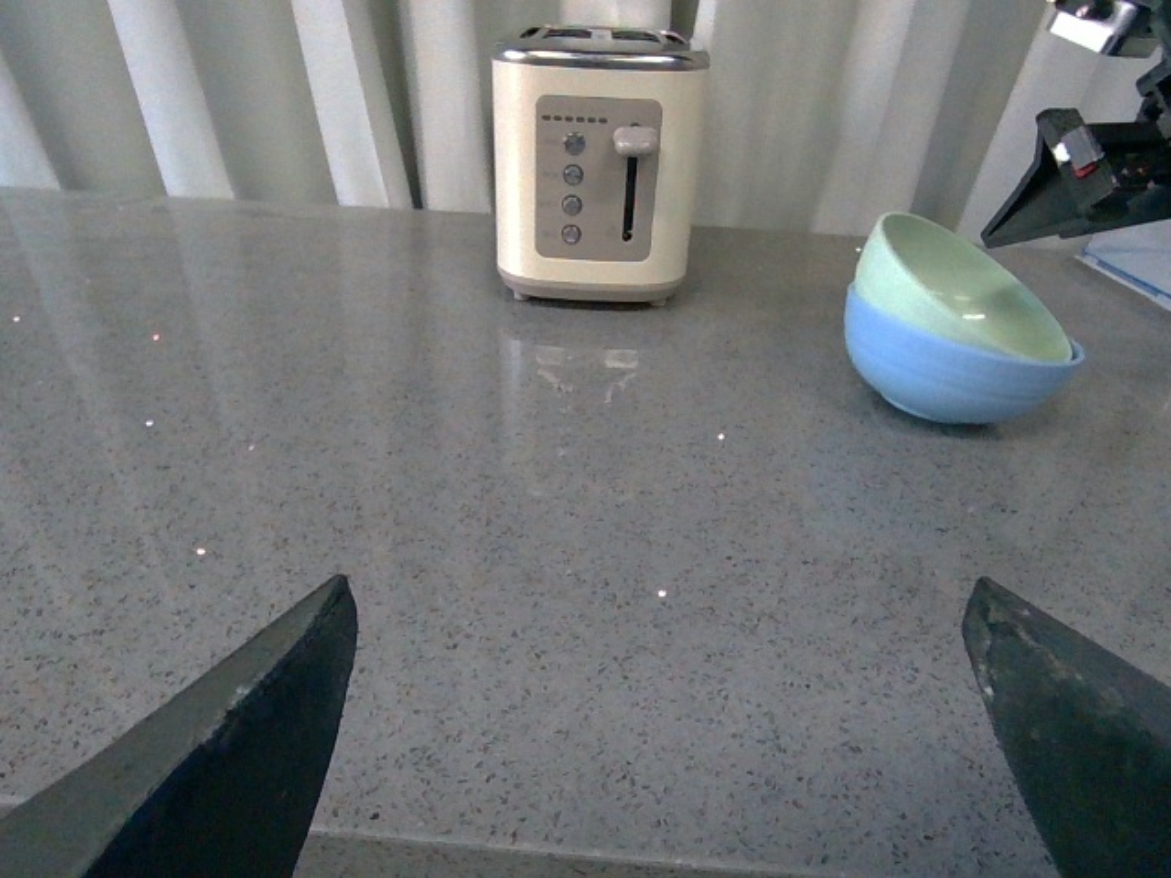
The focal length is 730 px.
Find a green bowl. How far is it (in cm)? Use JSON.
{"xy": [917, 284], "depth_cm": 37.5}
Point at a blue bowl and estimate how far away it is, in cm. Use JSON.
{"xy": [941, 379], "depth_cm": 38.0}
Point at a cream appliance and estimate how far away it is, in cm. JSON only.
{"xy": [595, 105], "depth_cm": 48.2}
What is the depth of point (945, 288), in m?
0.469
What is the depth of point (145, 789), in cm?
6.2
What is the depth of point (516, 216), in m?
0.528
